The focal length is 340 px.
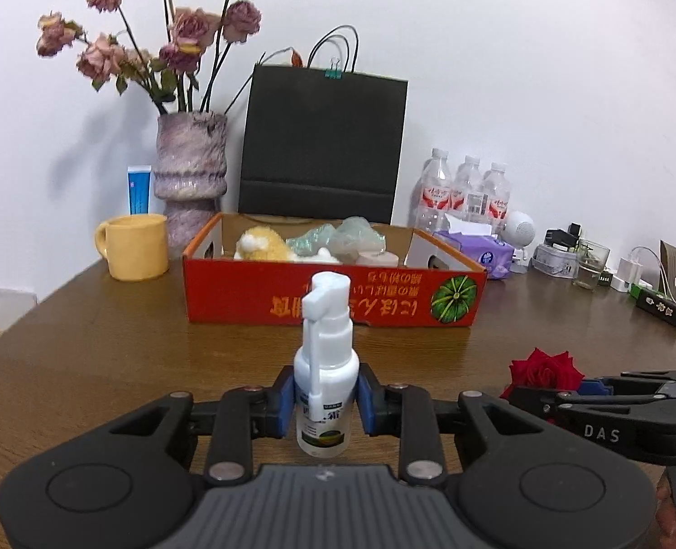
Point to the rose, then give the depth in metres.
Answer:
[544,369], 0.194 metres

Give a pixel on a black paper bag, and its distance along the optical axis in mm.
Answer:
(323, 143), 510 mm

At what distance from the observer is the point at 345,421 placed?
13.4 cm

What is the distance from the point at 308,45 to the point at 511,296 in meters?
0.598

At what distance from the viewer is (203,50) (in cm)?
38.4

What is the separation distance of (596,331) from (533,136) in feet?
1.604

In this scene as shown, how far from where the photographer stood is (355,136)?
1.678 feet

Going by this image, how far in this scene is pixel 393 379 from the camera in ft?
0.896

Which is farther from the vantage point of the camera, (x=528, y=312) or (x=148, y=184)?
(x=148, y=184)

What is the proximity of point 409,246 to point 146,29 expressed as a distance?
702 mm

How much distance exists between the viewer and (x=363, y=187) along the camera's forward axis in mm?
539

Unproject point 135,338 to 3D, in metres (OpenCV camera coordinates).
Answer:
(-0.193, 0.059, 0.277)

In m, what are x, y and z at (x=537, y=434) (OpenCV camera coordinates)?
(0.048, 0.037, 0.064)

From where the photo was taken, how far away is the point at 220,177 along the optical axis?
541 mm

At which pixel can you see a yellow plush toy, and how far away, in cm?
(261,246), 36.2 cm

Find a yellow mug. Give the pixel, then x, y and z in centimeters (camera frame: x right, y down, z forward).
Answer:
[135,246], at (-26.7, -3.9, 39.0)

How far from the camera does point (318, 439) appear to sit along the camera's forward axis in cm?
13.4

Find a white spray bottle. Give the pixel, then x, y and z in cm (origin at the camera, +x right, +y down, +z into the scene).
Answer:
[327,369], at (-0.4, 3.5, 12.1)

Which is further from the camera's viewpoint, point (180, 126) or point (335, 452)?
point (180, 126)

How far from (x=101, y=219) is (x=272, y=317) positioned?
546 millimetres

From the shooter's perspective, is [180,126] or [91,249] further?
[91,249]

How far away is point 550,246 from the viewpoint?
0.731 m
